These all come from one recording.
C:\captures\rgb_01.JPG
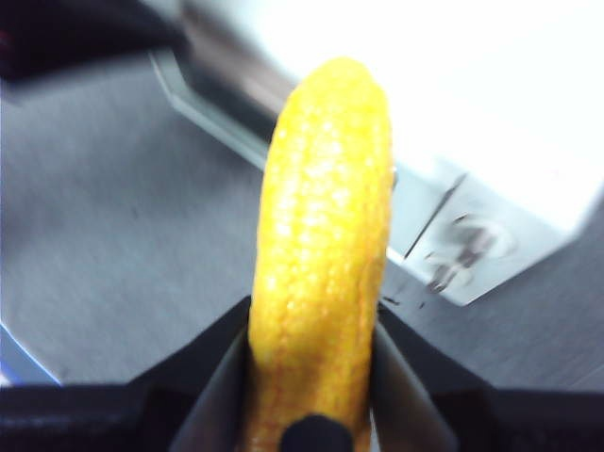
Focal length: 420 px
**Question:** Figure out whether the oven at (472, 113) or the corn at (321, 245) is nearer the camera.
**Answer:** The corn is the nearer one.

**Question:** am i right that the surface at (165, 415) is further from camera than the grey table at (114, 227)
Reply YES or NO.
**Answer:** NO.

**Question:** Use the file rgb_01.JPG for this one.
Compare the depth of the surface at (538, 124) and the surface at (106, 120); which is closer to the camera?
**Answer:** Should be the surface at (538, 124).

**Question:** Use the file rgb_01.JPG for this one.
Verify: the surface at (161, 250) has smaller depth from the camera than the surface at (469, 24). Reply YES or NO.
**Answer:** NO.

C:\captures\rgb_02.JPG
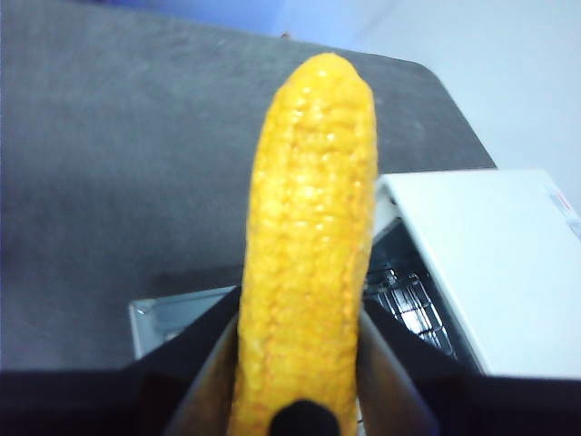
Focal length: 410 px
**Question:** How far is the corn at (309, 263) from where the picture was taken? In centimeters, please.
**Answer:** I'd estimate 9.4 centimetres.

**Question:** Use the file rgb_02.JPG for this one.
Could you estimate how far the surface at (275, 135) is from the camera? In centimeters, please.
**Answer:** Its depth is about 9.7 centimetres.

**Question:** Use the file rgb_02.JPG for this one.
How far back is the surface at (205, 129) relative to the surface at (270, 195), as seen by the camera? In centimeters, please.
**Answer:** Close to 43.1 centimetres.

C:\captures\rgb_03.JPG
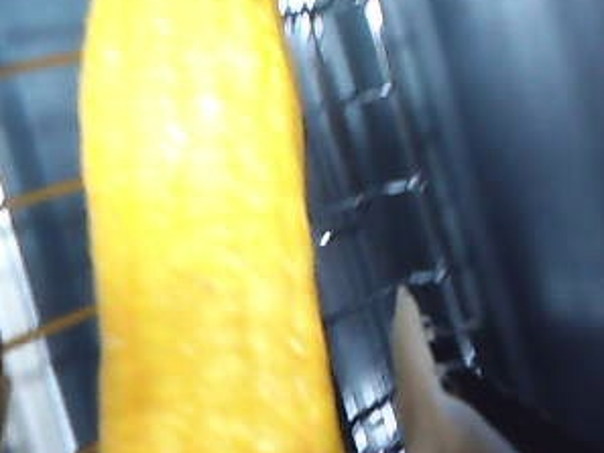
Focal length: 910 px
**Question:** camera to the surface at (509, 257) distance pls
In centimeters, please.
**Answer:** I'd say 29.1 centimetres.

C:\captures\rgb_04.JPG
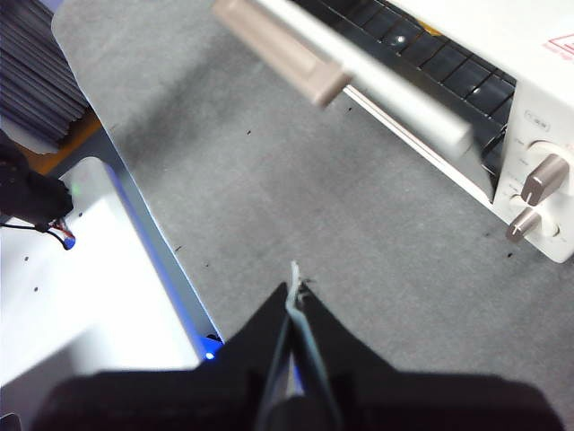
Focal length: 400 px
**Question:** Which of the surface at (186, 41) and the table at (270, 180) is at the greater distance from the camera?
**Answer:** Probably the surface at (186, 41).

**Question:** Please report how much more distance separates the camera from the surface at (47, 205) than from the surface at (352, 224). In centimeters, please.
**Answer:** Around 8.1 centimetres, I think.

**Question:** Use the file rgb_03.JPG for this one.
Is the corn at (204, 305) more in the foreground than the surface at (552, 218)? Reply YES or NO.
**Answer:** YES.

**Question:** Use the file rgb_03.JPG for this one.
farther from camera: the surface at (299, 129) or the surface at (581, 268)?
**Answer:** I'd go with the surface at (581, 268).

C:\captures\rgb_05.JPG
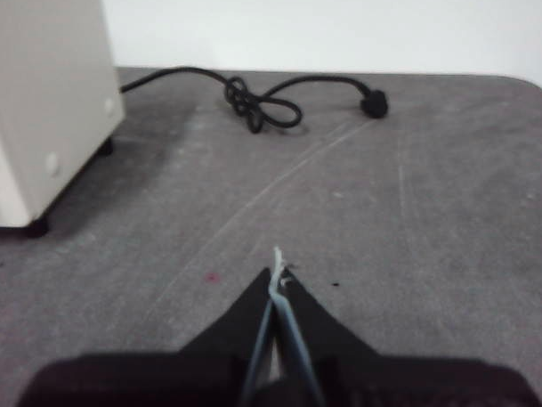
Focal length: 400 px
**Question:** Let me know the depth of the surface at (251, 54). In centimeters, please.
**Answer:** 70.9 centimetres.

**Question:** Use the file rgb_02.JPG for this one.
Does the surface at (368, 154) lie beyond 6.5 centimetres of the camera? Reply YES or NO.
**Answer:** YES.

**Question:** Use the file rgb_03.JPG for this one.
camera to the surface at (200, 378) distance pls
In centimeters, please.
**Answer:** Its depth is about 13.1 centimetres.

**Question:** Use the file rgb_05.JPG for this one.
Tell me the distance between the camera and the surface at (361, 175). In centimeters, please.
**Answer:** Maybe 41.4 centimetres.

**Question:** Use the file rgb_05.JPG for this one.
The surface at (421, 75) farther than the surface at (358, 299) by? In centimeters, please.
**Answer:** Estimated 42.2 centimetres.

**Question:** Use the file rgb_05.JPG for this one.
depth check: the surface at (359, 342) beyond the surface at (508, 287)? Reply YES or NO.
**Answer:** NO.

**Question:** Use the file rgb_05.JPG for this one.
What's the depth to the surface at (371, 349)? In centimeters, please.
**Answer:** Somewhere near 8.4 centimetres.

